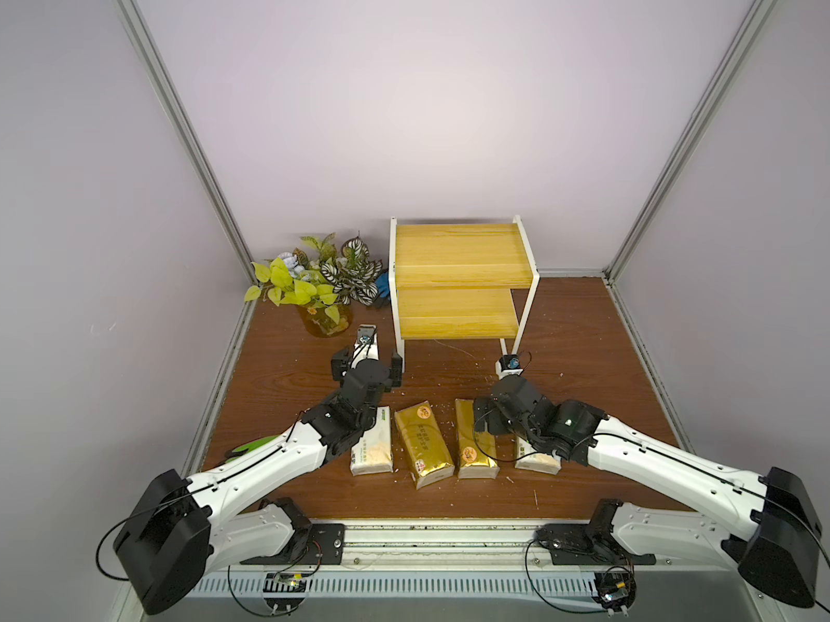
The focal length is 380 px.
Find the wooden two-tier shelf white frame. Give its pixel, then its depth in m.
(455, 282), 0.764 m
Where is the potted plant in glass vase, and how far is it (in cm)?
(324, 277), 85.0 cm
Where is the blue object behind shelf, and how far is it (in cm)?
(384, 291), 115.4 cm
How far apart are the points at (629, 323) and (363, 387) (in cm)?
94.6
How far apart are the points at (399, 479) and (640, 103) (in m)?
1.217
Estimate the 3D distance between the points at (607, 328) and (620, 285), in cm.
21.5
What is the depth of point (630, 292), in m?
1.189
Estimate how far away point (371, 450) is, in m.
0.814
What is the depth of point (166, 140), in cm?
89.0
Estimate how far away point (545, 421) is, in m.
0.589
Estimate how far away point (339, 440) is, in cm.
58.3
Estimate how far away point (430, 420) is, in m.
0.855
